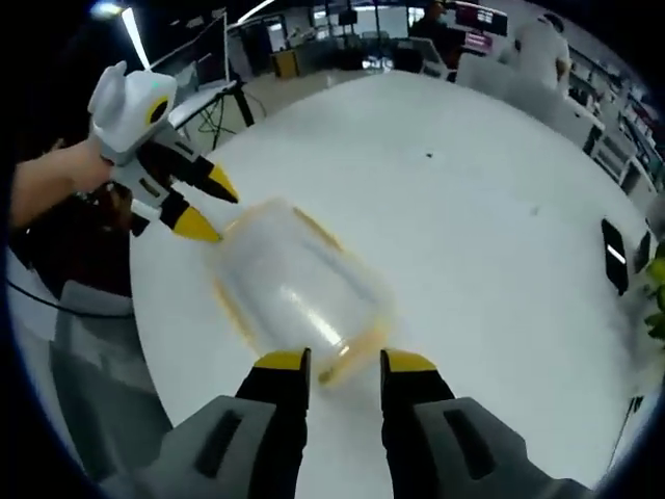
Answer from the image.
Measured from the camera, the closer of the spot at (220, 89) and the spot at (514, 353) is the spot at (514, 353).
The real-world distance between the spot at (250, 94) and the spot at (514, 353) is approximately 4.877 metres.
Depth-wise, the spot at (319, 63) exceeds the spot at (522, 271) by 3.125 metres.
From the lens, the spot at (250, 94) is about 3.237 metres away.
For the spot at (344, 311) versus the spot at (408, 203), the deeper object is the spot at (408, 203).
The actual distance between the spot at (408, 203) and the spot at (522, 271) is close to 0.180 metres.
